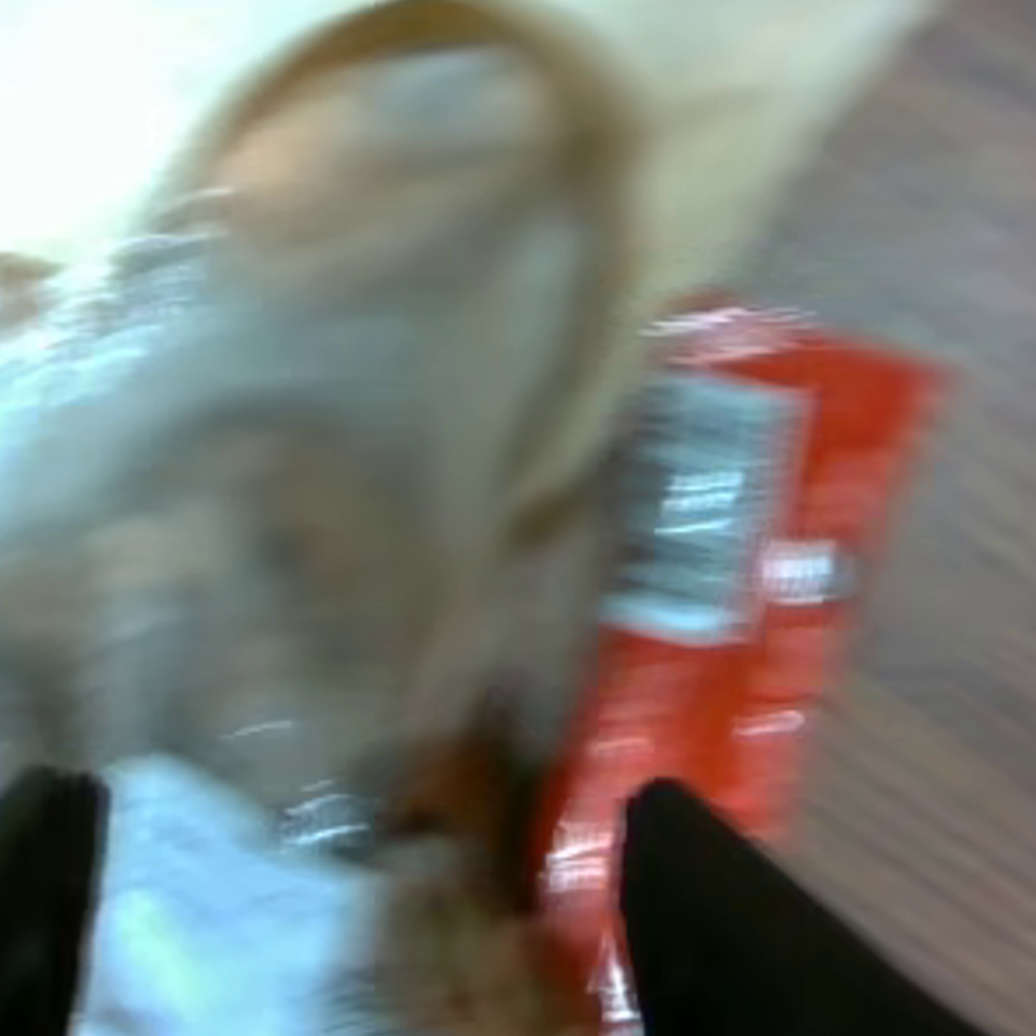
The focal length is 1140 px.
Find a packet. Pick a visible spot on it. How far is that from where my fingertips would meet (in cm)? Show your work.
Where the fingertips would meet: at (362, 832), depth ≈ 9.5 cm
Packet: at (782, 407), depth ≈ 14.2 cm
Ahead = object depth − fingertip depth = 14.2 − 9.5 = 4.7 cm
Right of the fingertips ≈ 5.3 cm
Down from the fingertips ≈ -3.6 cm
Straight-line distance = √(ahead² + right² + down²) = √(4.7² + 5.3² + (-3.6)²) = 7.9 cm
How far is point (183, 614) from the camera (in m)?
0.135
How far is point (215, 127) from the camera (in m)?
0.135
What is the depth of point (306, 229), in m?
0.134
